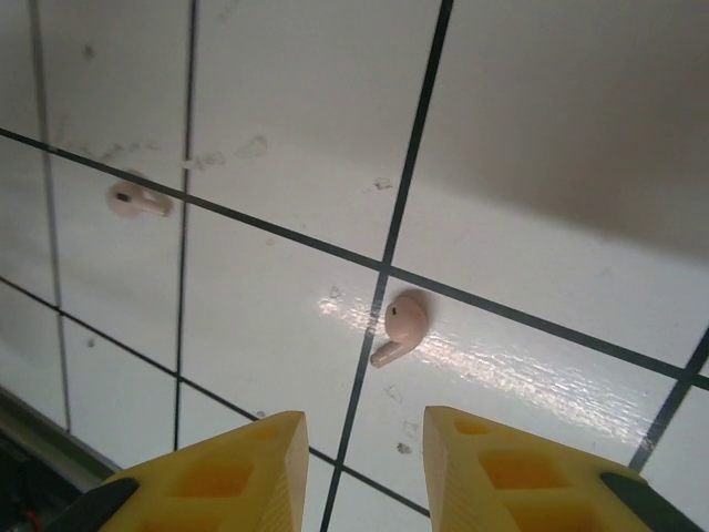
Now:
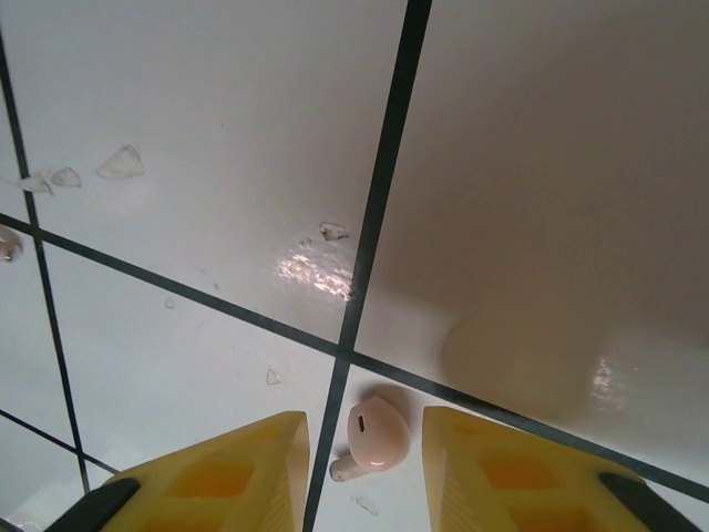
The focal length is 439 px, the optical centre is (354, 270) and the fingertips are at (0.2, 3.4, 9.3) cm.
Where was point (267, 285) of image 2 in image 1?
[338, 223]
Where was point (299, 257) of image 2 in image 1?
[360, 203]
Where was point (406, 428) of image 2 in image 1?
[424, 318]
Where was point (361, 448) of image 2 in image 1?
[393, 325]
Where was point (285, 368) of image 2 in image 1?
[344, 283]
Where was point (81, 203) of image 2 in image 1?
[222, 175]
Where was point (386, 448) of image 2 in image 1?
[410, 327]
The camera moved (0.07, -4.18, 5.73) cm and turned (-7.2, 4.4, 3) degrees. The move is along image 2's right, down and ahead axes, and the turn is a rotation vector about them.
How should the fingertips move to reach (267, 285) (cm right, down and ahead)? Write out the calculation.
In image 1: (338, 223)
Lens distortion: small
Without the rotation = (338, 223) rotated by (7.2, -4.4, -3) degrees = (299, 168)
Disparity in y = 168 - 285 = -117 px
Pixels from centre = 168 - 270 = -102 px
Depth = (focal length × move down - pixels from centre × move ahead) / disparity = (439 × (-4.18) - (-102) × 5.73) / (-117) = (-1835.02 - (-584.46)) / (-117) = -1250.56 / (-117) = 10.7 cm
Right of the camera = (x - centre x) × depth / focal length = (267 - 354) × 10.7 / 439 = -2.1 cm
Down from the camera = (y - centre y) × depth / focal length = (285 - 270) × 10.7 / 439 = 0.4 cm
Offset = (right, down, depth) - fingertips = (-2.1, 0.4, 10.7) - (0.2, 3.4, 9.3) = (-2.3, -3.0, 1.4) cm
Between the fingers? no
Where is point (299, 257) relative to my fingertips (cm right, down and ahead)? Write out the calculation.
In image 1: (360, 203)
Lens distortion: small
Without the rotation = (360, 203) rotated by (7.2, -4.4, -3) degrees = (321, 146)
Disparity in y = 146 - 257 = -111 px
Pixels from centre = 146 - 270 = -124 px
Depth = (focal length × move down - pixels from centre × move ahead) / disparity = (439 × (-4.18) - (-124) × 5.73) / (-111) = (-1835.02 - (-710.52)) / (-111) = -1124.5 / (-111) = 10.1 cm
Right of the camera = (x - centre x) × depth / focal length = (299 - 354) × 10.1 / 439 = -1.3 cm
Down from the camera = (y - centre y) × depth / focal length = (257 - 270) × 10.1 / 439 = -0.3 cm
Offset = (right, down, depth) - fingertips = (-1.3, -0.3, 10.1) - (0.2, 3.4, 9.3) = (-1.5, -3.7, 0.8) cm
Between the fingers? no
